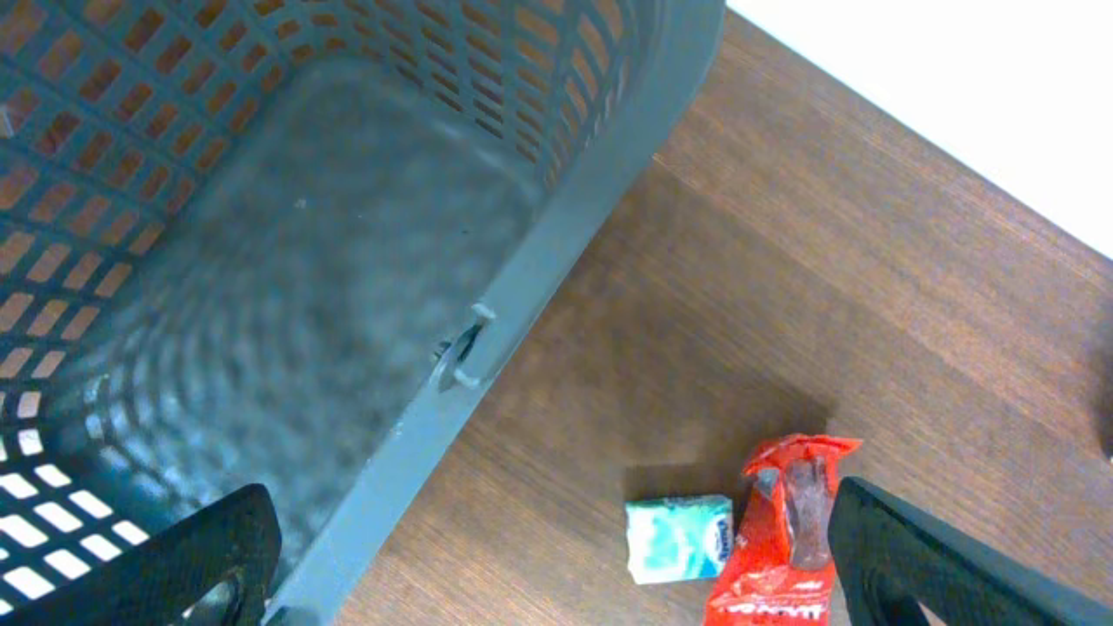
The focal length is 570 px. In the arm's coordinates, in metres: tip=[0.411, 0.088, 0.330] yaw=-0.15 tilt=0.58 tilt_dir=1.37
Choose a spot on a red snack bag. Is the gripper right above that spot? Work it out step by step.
Red snack bag: pixel (774, 583)
Where the gripper would land: (541, 414)
Error right in the image ~ 0.154 m
Error up in the image ~ -0.106 m
Image right, in the arm's axes = (cos(yaw), sin(yaw)) = (cos(-0.15), sin(-0.15)) = (0.989, -0.149)
Image up, in the arm's axes = (-sin(yaw), cos(yaw)) = (0.149, 0.989)
Move = error right * image right + error up * image up = 0.154 * (0.989, -0.149) + (-0.106) * (0.149, 0.989) = (0.137, -0.128) m
Target = tip + move = (0.411, 0.088) + (0.137, -0.128) = (0.548, -0.040) m
Length of the move = sqrt(0.137**2 + (-0.128)**2) = 0.187 m
Lined up (within 0.02 m)? 0.187 >= 0.02, so no
